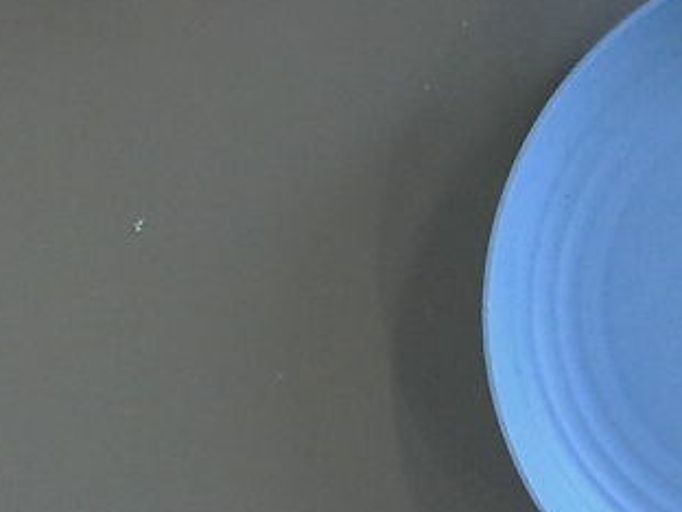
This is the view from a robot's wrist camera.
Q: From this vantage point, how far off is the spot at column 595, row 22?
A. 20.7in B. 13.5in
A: B. 13.5in
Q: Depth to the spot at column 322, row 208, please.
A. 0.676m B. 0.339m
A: B. 0.339m
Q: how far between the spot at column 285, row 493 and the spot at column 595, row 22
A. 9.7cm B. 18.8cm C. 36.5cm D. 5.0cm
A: B. 18.8cm
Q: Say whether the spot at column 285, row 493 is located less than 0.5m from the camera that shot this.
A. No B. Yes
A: B. Yes
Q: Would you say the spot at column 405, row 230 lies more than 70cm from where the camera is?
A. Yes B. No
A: B. No
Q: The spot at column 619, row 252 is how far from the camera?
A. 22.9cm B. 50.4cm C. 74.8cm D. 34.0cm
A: D. 34.0cm
